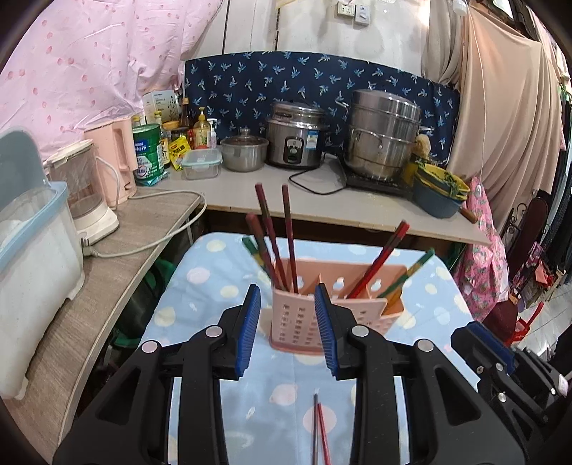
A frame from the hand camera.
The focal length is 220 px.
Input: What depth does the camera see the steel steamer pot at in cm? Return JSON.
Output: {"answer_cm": 63.4}
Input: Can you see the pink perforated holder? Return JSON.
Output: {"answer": true}
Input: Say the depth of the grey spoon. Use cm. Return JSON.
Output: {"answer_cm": null}
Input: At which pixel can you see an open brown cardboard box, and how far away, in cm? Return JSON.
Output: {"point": null, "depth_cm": null}
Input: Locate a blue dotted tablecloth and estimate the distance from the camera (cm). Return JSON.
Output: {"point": [200, 279], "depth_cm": 41.7}
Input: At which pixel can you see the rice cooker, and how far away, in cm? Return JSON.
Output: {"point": [295, 138], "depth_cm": 76.4}
